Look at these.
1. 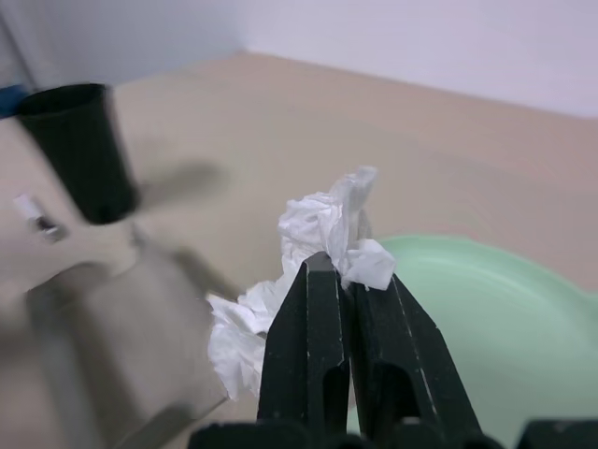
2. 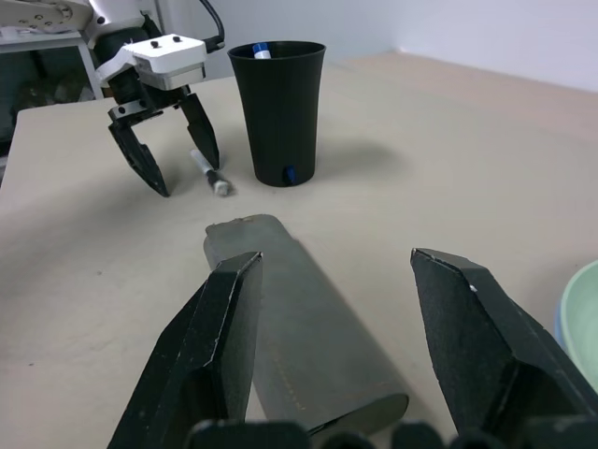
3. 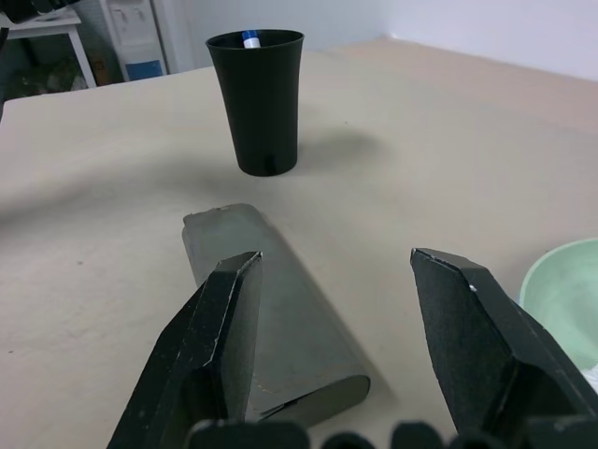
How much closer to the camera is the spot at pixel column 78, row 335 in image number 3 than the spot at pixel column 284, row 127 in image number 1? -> 11.1 in
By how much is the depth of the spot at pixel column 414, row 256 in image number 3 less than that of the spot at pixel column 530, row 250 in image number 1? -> 7.1 in
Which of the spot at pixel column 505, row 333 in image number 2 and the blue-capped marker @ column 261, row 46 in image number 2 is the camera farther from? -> the blue-capped marker @ column 261, row 46 in image number 2
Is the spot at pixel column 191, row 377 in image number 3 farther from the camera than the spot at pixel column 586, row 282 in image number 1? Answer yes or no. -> no
